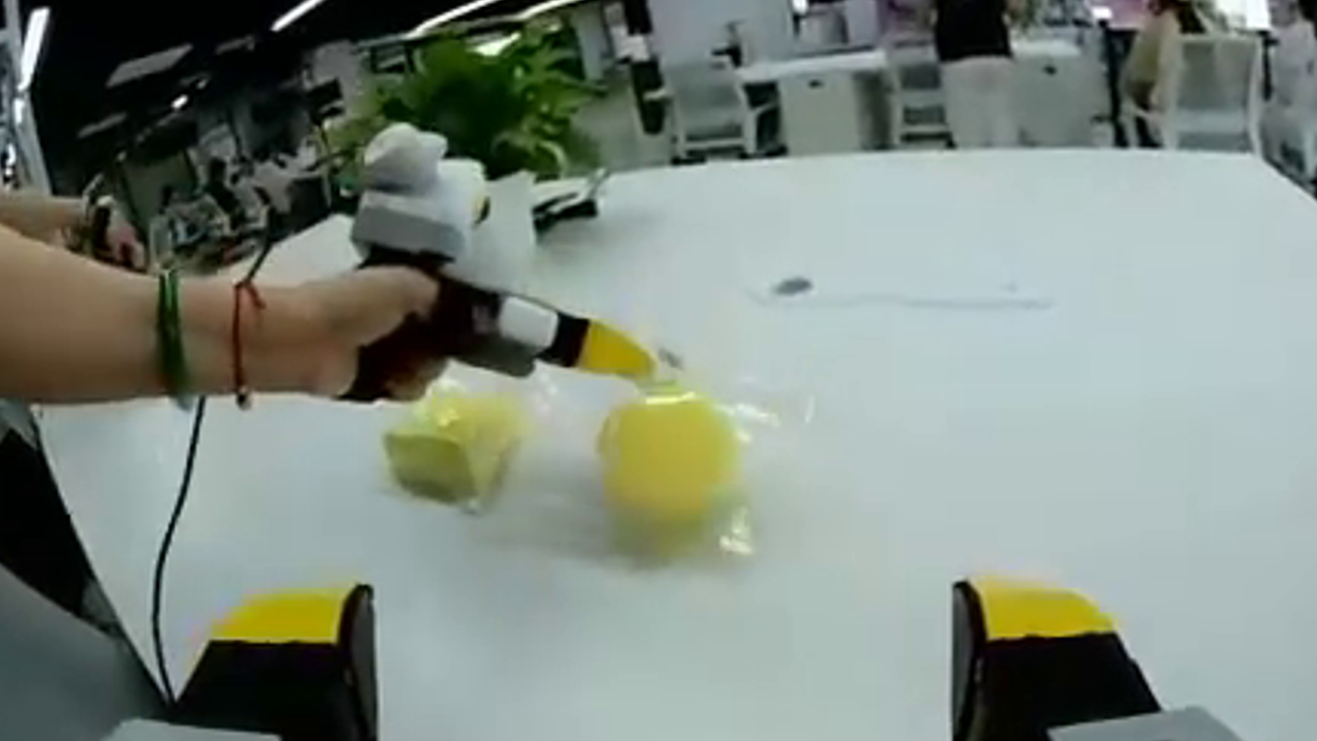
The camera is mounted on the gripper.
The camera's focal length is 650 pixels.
The dangling yellow silicone block at (x=451, y=448) stays put; if you carried the rounded yellow block at (x=669, y=448) there, would you move it right or left across the image? Left.
In camera terms, the target is the plant at (x=506, y=105): what left/right, up/down and forward/back move should the rounded yellow block at (x=669, y=448) make to get there? 0.205 m to the left, 0.337 m up and 0.451 m forward.
If the dangling yellow silicone block at (x=451, y=448) were slid to the plant at (x=506, y=105), which way would it move in the image, down or up? Up.
